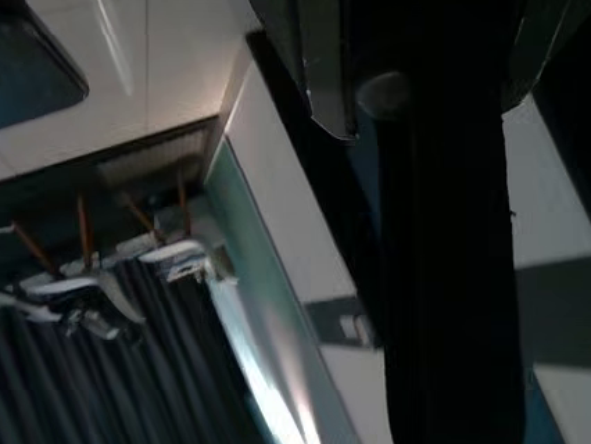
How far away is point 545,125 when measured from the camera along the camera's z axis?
0.881 m

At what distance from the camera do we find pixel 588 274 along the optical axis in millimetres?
911

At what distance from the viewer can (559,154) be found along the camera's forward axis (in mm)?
873

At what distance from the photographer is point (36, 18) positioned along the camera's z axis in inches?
32.73

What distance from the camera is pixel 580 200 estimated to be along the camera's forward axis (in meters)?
0.868

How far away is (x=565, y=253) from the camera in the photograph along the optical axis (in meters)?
0.942

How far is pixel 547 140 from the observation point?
890mm

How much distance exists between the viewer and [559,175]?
889mm
